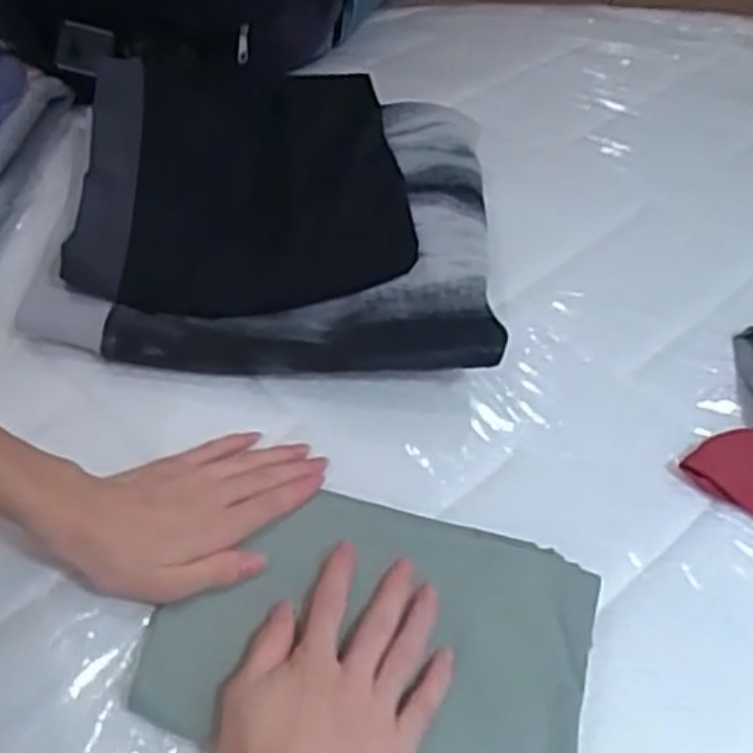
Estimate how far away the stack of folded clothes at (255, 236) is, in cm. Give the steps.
Edges: (62, 245), (487, 245)
Physical span ≈ 33.3 cm
Apparent span = 487 − 62 = 425 px
Focal length ≈ 830 px
Distance = focal length × physical span / apparent span = 830 × 33.3 / 425 = 65.0 cm
